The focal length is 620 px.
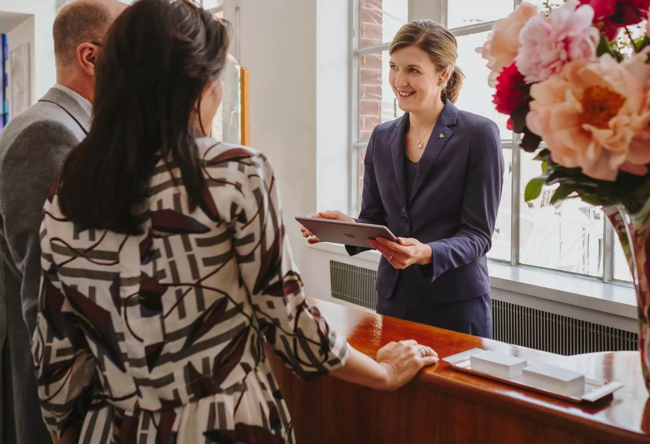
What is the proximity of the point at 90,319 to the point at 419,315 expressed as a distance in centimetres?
138

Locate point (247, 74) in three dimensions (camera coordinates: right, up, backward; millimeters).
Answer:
(-605, 1150, -4824)

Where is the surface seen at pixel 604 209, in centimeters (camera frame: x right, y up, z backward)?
(50, 2, -109)

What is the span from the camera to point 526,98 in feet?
3.44

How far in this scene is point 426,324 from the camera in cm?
218

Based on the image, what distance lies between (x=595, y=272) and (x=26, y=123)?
8.50ft

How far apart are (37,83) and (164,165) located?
25.7 ft

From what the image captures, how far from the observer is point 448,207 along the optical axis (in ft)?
7.16

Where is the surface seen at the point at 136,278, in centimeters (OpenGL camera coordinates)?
(-31, -9, -102)

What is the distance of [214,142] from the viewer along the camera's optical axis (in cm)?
103

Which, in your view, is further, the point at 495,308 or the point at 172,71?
the point at 495,308

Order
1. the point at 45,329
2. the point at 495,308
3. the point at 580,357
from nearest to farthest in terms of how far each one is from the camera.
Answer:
the point at 45,329 → the point at 580,357 → the point at 495,308

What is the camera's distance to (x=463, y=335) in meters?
1.70

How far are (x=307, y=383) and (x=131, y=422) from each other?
70cm

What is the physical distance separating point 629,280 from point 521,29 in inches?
87.2

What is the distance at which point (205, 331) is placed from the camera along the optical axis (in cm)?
102

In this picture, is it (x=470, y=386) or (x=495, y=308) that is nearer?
(x=470, y=386)

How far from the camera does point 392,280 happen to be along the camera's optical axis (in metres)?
2.27

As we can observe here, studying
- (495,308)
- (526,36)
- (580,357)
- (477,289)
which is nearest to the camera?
(526,36)

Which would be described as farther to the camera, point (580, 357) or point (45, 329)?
point (580, 357)

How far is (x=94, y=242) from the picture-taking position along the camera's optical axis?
3.43 feet

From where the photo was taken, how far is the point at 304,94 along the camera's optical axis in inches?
173

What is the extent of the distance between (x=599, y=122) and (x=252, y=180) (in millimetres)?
532
